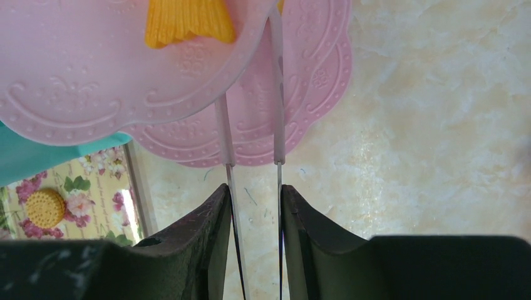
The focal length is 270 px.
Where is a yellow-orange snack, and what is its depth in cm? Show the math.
Pixel: (185, 21)
Endpoints: (146, 24), (232, 24)
Apparent size = 232 - 146 = 86 px
Actual size ≈ 2.9 cm
Distance = focal length × actual size / apparent size = 270 × 2.9 / 86 = 9.1 cm
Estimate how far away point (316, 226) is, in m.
0.087
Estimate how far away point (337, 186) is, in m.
0.292
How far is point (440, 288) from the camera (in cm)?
3.0
